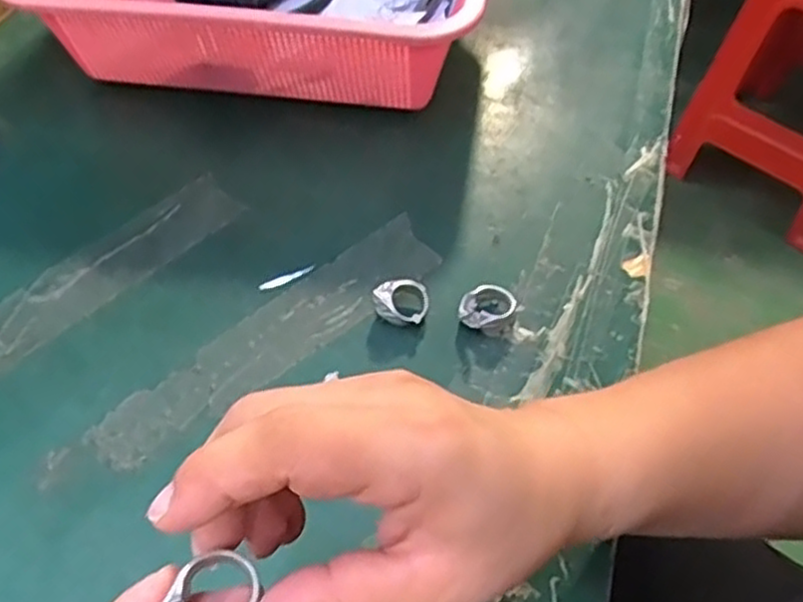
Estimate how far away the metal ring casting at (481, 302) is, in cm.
37.8
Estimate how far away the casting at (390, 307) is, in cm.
37.6
